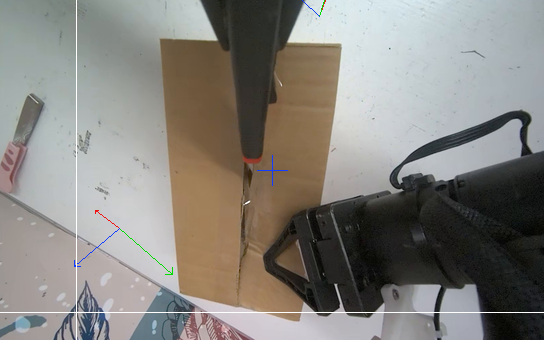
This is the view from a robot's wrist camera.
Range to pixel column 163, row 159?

0.378 m

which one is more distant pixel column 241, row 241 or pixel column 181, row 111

Pixel column 241, row 241

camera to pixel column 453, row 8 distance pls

0.265 m

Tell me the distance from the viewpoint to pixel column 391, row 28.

0.278 m

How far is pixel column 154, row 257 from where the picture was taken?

0.459 m

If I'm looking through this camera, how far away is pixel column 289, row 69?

0.155 m

